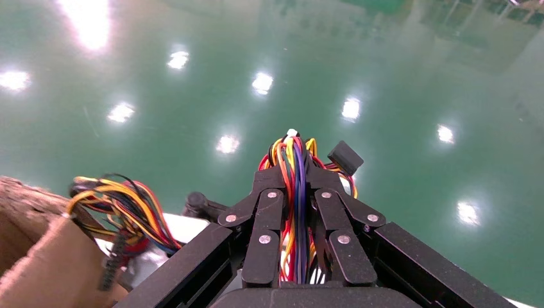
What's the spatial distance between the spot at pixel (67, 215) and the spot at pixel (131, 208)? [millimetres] My estimate is 61 millimetres.
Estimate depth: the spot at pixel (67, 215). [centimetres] The depth is 28.3 centimetres.
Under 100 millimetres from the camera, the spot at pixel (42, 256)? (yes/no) no
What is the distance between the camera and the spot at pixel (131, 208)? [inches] Maybe 11.6 inches.
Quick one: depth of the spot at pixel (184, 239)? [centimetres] Close to 32.5 centimetres.
